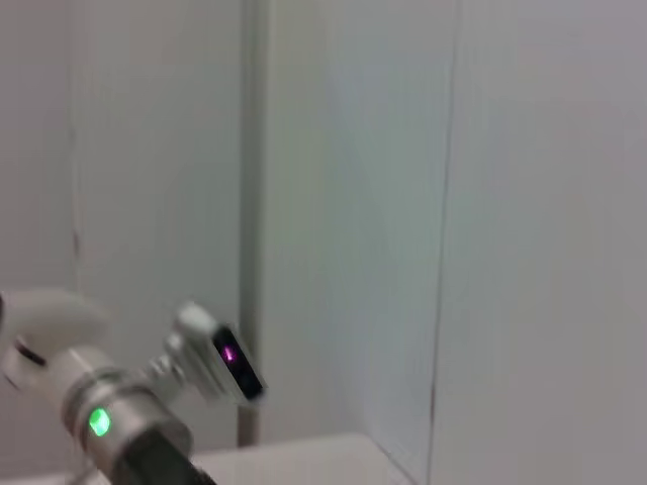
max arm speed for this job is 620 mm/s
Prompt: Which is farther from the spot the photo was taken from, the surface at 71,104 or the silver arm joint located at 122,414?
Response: the surface at 71,104

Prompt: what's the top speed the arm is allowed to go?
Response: 620 mm/s

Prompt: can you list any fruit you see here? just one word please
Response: none

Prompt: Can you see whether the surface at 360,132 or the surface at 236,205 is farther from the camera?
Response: the surface at 236,205

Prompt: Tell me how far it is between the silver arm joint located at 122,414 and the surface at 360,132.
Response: approximately 0.58 m

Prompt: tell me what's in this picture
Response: a blurry view of part of a robot arm with a green light and a small camera-like device, next to a white surface and plain pale walls.

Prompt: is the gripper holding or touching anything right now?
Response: no, it doesn't look like anything is being held or touched.

